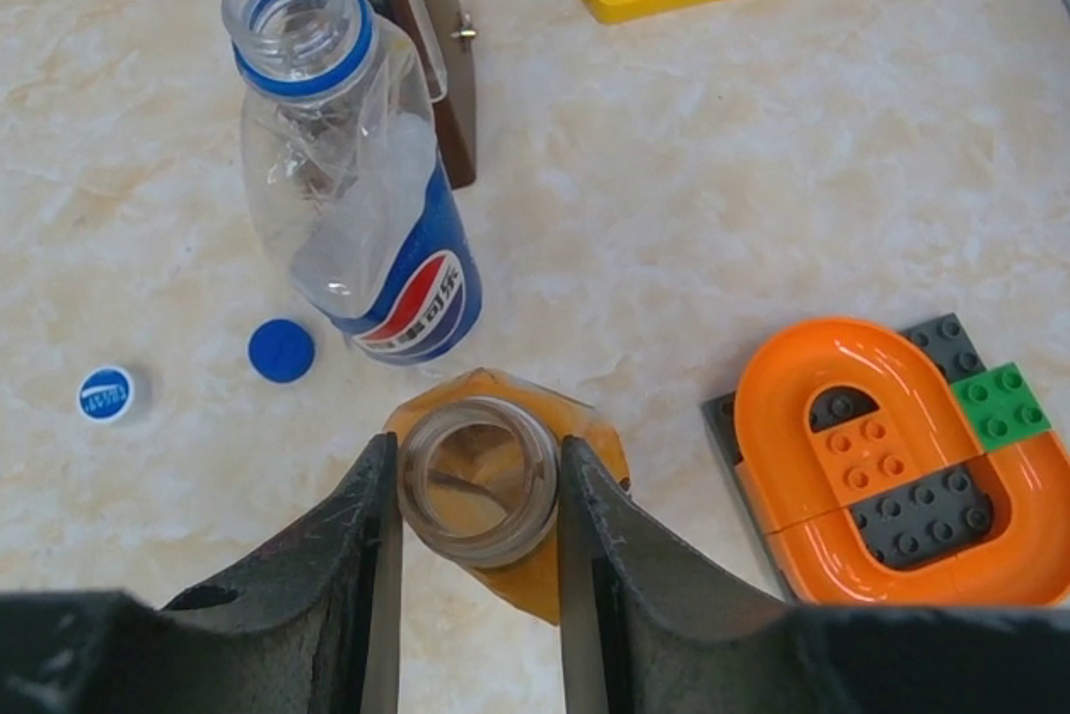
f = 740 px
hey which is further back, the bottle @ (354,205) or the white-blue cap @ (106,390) The white-blue cap
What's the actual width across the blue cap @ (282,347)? 32 millimetres
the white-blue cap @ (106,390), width 28 millimetres
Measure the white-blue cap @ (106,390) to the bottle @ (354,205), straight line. 220 millimetres
